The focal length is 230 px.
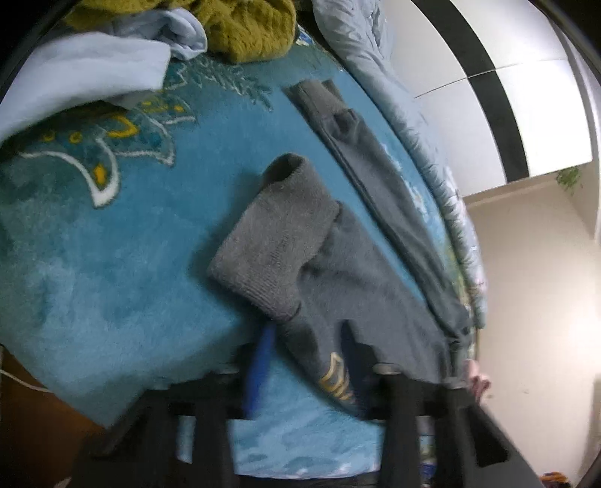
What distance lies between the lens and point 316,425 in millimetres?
141

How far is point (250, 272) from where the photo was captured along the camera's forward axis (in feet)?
0.368

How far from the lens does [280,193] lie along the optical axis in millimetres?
131

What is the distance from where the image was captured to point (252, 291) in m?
0.111

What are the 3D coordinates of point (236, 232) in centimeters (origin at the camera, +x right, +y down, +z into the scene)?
(-3.4, -1.6, 11.2)

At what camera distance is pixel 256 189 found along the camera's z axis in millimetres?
148

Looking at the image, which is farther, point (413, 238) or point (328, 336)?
point (413, 238)

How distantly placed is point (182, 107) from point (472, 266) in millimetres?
1023

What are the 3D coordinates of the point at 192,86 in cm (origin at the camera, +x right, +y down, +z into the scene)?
(-8.4, -13.4, 12.0)

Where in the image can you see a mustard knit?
(247,29)

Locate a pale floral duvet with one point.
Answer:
(375, 56)

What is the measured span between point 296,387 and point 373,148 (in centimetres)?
29.8

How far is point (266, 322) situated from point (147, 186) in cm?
10.0

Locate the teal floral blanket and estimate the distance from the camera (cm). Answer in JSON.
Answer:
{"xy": [112, 282], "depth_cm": 7.5}

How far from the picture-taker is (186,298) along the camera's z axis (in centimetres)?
10.1

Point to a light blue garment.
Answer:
(82, 71)

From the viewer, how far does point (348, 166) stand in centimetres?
24.8

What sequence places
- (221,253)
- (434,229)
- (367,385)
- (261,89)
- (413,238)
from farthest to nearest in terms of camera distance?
(434,229), (413,238), (261,89), (221,253), (367,385)

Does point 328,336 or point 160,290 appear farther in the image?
point 328,336

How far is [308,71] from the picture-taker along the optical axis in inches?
10.58

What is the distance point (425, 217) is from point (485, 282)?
0.773 metres
